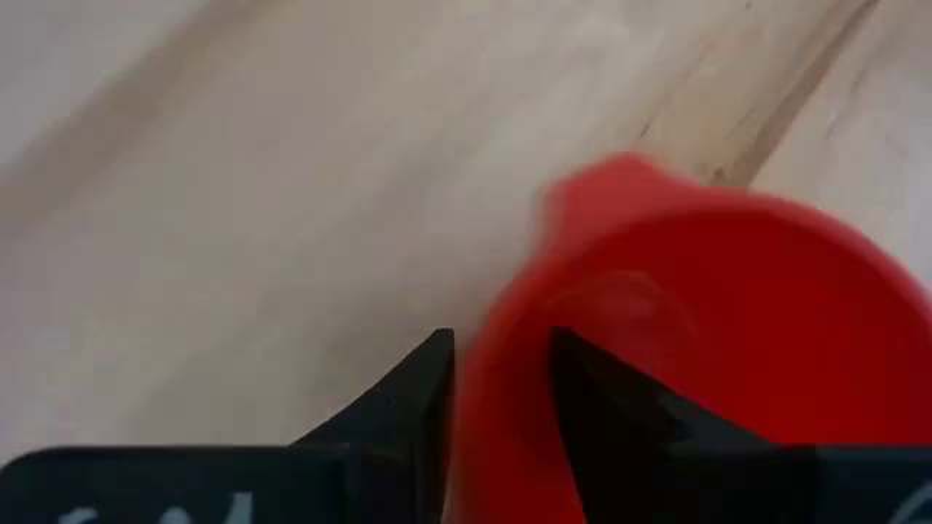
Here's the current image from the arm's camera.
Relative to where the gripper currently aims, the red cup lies 0.054 m right and 0.011 m up.
